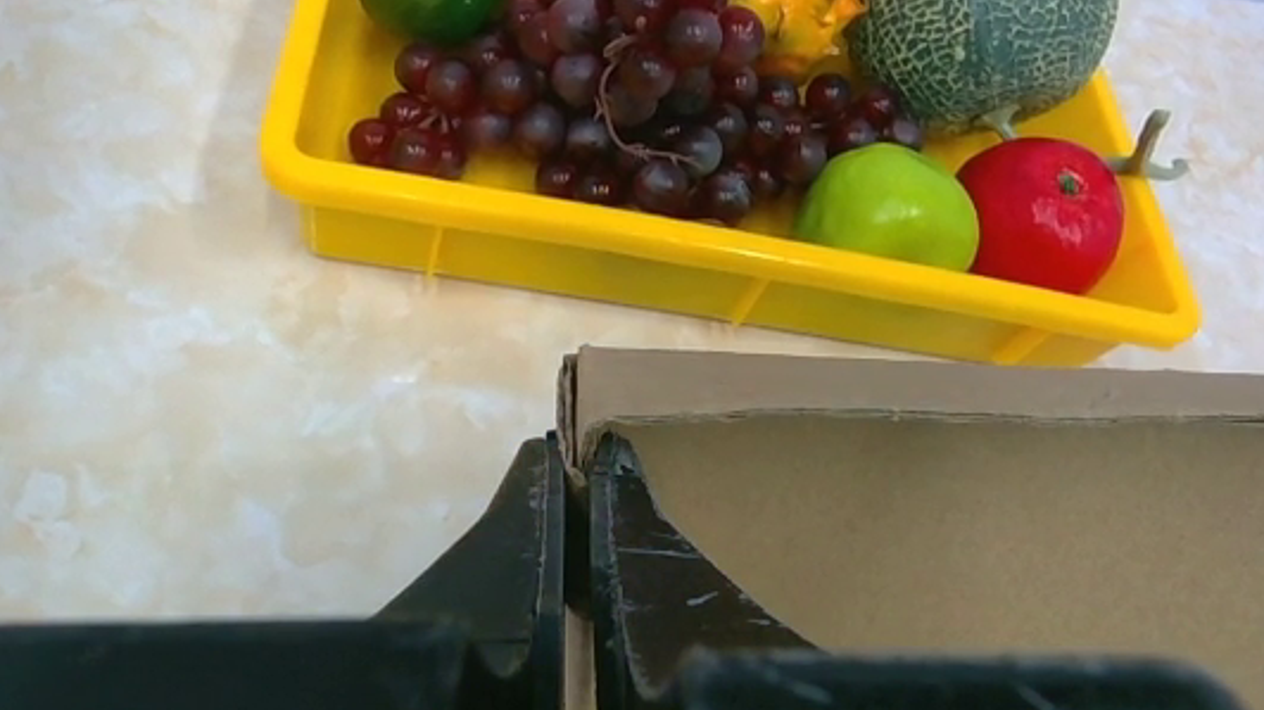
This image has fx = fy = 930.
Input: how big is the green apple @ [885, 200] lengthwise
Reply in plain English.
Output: Probably 6.4 centimeters.
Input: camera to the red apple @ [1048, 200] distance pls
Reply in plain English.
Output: I'd say 37.7 centimeters.
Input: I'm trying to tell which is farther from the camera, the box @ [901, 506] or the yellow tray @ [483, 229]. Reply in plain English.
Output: The yellow tray is more distant.
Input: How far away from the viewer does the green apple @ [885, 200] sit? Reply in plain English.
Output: Estimated at 35.8 centimeters.
